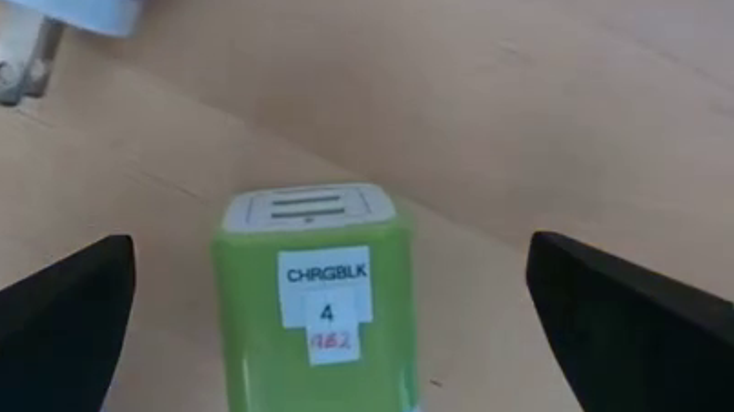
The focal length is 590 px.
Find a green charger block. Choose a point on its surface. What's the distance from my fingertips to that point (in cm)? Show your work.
Where the fingertips would meet: pixel (343, 263), depth ≈ 10.9 cm
Green charger block: pixel (312, 245), depth ≈ 8.6 cm
Forward = object depth - fingertip depth = 8.6 - 10.9 = -2.3 cm
Right of the fingertips ≈ -0.7 cm
Down from the fingertips ≈ -0.6 cm
Distance = √(forward² + right² + down²) = √((-2.3)² + (-0.7)² + (-0.6)²) = 2.5 cm
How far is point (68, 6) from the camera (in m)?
0.085
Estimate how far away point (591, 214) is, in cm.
11.8
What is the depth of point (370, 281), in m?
0.087
